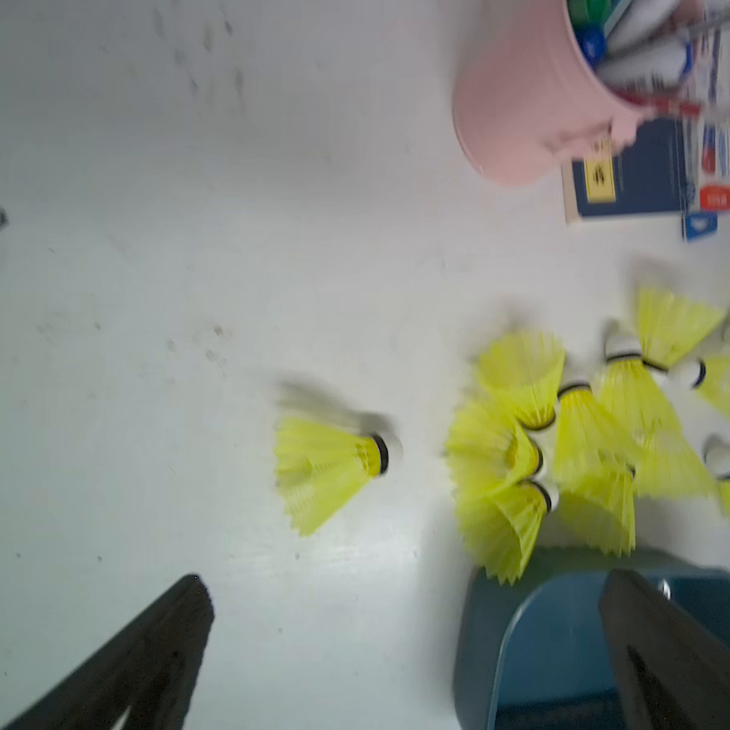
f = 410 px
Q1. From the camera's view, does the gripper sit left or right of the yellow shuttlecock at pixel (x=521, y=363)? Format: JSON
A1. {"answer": "left"}

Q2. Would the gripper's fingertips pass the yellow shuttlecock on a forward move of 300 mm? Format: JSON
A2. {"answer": true}

